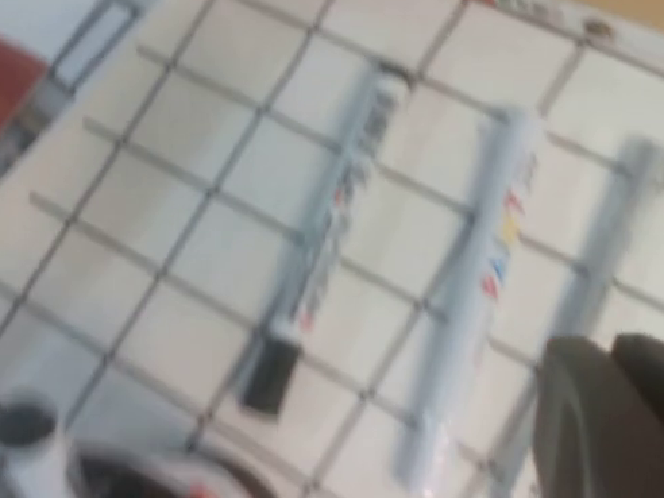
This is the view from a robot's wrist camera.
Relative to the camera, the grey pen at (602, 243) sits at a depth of 0.294 metres.
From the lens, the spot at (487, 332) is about 0.297 metres away.
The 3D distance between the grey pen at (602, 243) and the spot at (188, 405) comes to 0.163 metres.
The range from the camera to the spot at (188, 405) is 0.312 metres.
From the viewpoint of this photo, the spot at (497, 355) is 0.295 metres away.
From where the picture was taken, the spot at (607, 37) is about 0.305 metres away.
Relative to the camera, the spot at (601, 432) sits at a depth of 0.090 metres.
